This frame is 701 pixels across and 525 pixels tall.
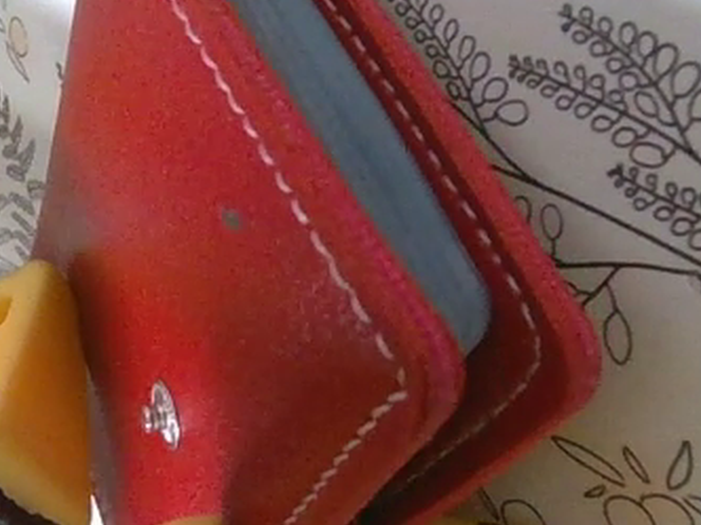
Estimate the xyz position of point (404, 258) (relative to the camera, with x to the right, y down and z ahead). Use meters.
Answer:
(0.004, 0.000, 0.068)

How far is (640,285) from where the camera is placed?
72 millimetres

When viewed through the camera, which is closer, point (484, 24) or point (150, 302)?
point (484, 24)

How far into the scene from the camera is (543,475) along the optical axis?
0.278 feet

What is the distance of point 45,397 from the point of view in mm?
113

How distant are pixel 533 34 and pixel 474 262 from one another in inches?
0.82

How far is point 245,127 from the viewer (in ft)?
0.23

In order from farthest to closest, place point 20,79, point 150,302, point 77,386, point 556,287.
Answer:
point 20,79 > point 77,386 > point 150,302 > point 556,287

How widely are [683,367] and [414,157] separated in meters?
0.03

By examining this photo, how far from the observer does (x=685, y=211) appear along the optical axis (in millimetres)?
67

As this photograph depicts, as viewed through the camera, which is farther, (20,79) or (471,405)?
(20,79)

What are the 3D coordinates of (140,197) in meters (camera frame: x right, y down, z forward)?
(-0.024, -0.007, 0.092)

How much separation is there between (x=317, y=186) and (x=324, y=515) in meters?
0.03

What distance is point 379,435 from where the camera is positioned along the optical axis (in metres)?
0.07

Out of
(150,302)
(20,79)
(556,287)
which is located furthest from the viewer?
(20,79)

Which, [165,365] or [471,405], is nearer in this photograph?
[471,405]

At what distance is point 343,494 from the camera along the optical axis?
73mm

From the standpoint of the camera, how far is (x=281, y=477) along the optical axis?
0.260 feet

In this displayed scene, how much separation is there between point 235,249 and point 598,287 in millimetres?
33

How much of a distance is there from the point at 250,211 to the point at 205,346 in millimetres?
20

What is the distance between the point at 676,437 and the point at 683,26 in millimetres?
34

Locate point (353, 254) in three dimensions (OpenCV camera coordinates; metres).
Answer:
(0.000, -0.001, 0.064)

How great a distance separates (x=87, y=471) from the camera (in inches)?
4.79
